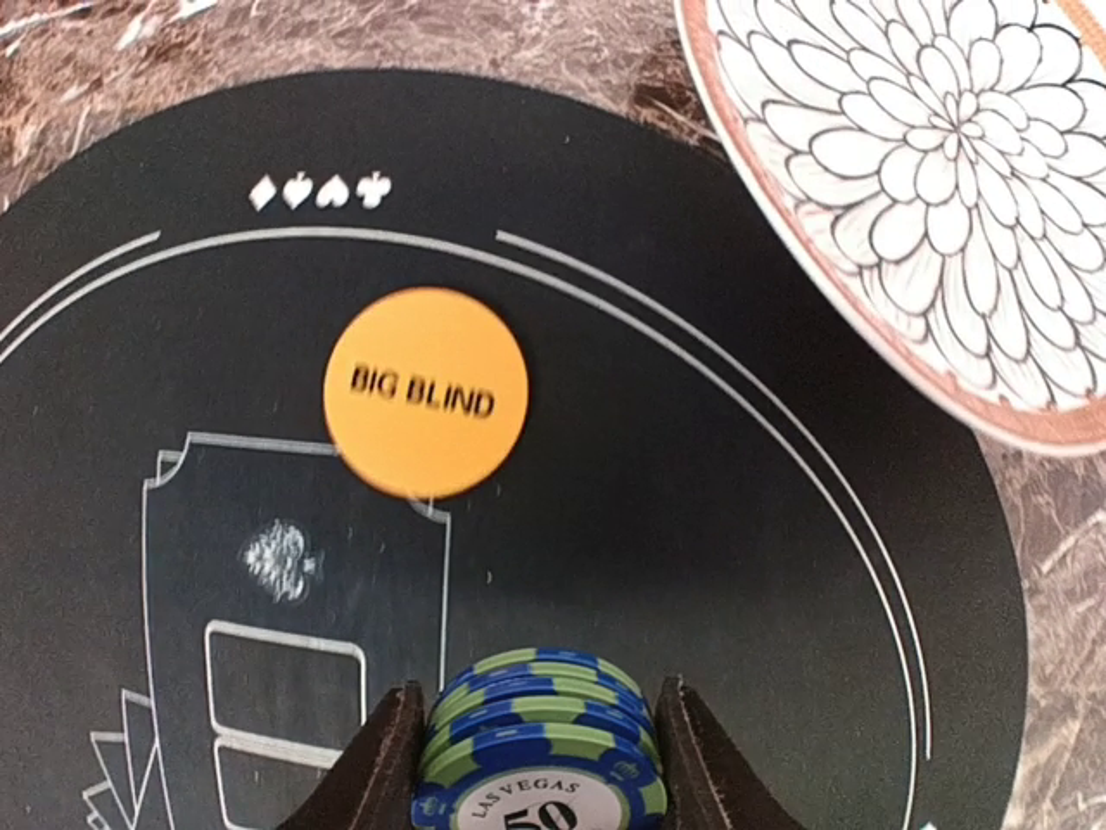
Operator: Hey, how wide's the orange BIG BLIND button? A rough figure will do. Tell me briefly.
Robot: Roughly 0.05 m.
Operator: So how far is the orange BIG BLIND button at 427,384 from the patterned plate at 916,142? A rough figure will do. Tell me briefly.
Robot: My estimate is 0.16 m.
